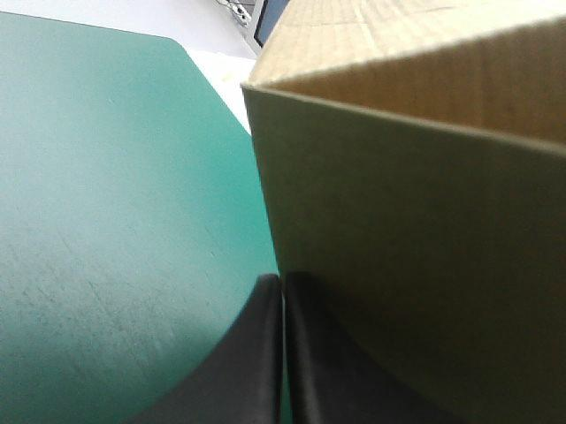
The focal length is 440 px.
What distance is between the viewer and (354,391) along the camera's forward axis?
0.214 feet

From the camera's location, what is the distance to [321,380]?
0.069 m

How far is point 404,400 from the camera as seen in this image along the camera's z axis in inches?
2.46

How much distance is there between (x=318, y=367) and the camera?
0.239 ft

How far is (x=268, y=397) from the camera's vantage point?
0.065 metres

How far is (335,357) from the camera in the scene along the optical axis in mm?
76

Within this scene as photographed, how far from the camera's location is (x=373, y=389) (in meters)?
0.066
